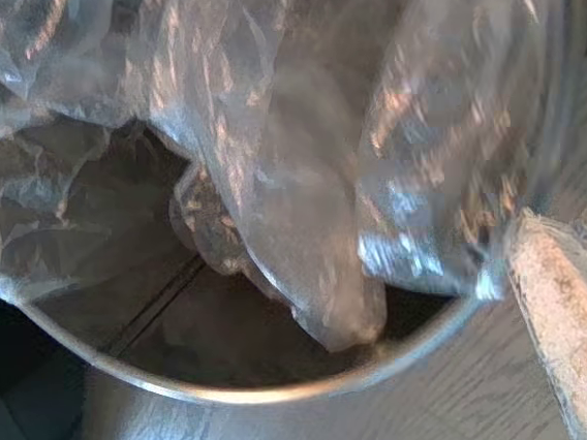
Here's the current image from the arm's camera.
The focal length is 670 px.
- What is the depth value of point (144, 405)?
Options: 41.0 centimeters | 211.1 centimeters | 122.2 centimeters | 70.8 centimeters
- 70.8 centimeters
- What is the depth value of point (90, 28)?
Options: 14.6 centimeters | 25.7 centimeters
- 14.6 centimeters
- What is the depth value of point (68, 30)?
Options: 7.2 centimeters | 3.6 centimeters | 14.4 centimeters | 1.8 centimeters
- 14.4 centimeters
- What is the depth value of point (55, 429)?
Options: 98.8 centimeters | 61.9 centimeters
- 61.9 centimeters
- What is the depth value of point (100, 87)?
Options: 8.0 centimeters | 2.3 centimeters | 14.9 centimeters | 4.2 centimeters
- 14.9 centimeters
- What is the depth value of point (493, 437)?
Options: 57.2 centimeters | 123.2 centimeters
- 57.2 centimeters
